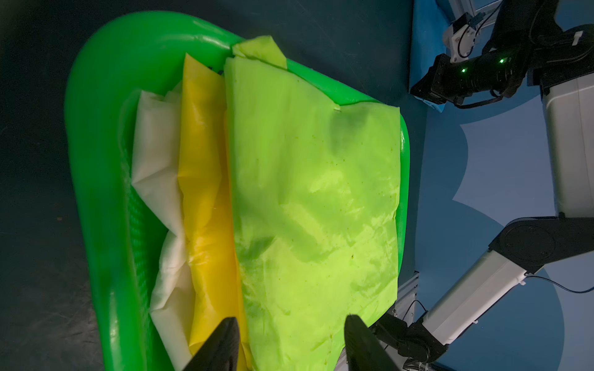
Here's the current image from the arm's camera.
Question: how far ahead of the gripper tips is the green basket near 96,135 along its axis
A) 0.07 metres
B) 0.12 metres
C) 0.04 metres
D) 0.02 metres
Answer: C)

Question: In the end effector's frame, what is the left/right and up/down move toward the green basket near 96,135?
A) 0.09 metres to the left / 0.07 metres down
B) 0.09 metres to the right / 0.07 metres down
C) 0.09 metres to the right / 0.07 metres up
D) 0.09 metres to the left / 0.07 metres up
Answer: D)

